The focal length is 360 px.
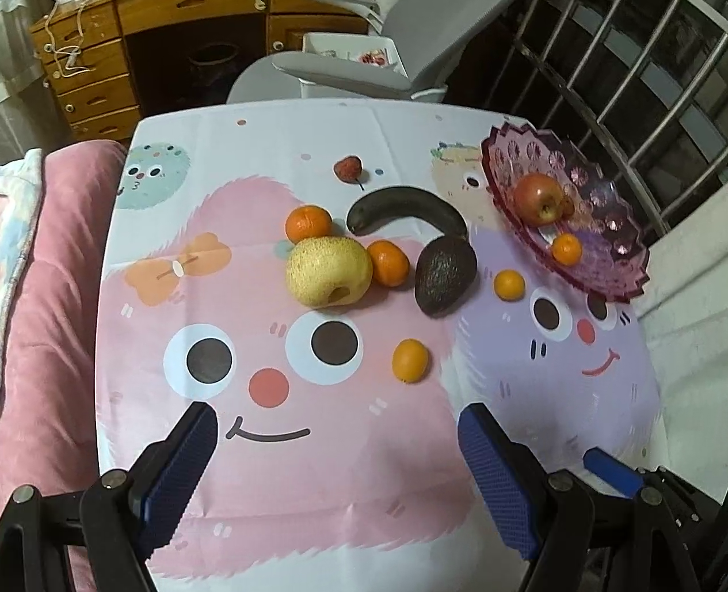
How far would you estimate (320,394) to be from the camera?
28.6 cm

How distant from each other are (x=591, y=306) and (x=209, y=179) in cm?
49.1

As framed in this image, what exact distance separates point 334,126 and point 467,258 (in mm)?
263

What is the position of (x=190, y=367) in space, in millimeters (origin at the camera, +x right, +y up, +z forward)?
(-148, -61, 274)

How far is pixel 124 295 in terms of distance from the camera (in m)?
0.287

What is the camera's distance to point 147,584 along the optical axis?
38mm

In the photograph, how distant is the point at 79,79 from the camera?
758mm

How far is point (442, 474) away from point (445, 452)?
20 mm

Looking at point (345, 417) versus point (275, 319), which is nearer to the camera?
point (345, 417)

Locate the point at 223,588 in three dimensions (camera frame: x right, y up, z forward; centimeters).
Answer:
(-10.9, -23.7, 19.7)

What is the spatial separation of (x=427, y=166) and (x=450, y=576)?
45.7cm

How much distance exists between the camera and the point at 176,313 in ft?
0.956

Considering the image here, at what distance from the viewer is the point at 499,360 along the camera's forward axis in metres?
0.331

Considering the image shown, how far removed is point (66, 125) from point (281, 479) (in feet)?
5.014

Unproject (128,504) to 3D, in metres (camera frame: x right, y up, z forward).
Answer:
(-0.055, -0.049, 0.059)

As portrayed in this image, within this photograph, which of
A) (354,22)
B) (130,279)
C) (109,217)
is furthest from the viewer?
(354,22)

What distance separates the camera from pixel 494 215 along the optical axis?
0.417m

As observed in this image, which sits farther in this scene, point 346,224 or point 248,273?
point 346,224

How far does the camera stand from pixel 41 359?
0.350 m

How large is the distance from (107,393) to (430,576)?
33.0cm

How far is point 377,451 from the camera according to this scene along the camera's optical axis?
0.274 meters

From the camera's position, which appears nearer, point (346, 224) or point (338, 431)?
point (338, 431)

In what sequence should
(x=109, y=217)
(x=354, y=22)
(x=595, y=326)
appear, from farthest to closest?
(x=354, y=22) → (x=109, y=217) → (x=595, y=326)
